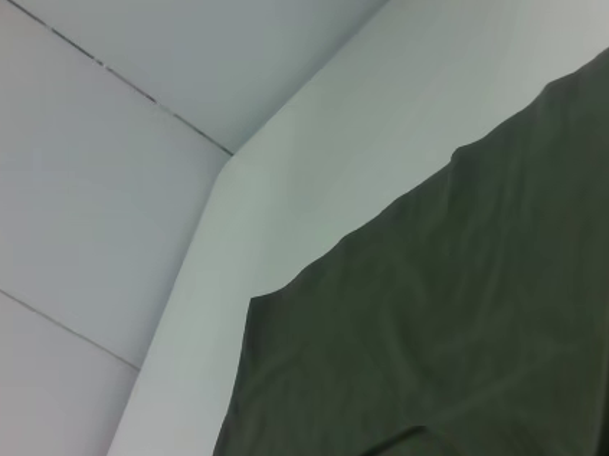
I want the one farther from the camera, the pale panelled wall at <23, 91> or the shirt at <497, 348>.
I think the pale panelled wall.
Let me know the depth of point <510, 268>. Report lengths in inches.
Somewhere near 20.0 in.
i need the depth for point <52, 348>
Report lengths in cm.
Estimated at 100.8 cm.
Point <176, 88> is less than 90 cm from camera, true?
No
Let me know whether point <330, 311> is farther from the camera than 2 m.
No
